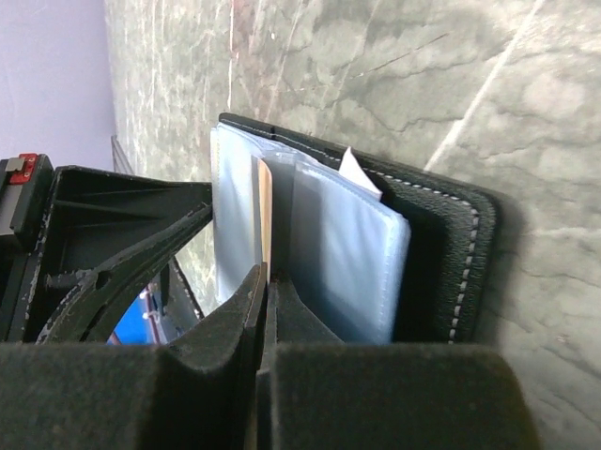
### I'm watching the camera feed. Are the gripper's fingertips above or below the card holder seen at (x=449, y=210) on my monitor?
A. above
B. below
B.

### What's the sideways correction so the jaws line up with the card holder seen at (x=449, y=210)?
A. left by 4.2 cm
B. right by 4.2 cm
B.

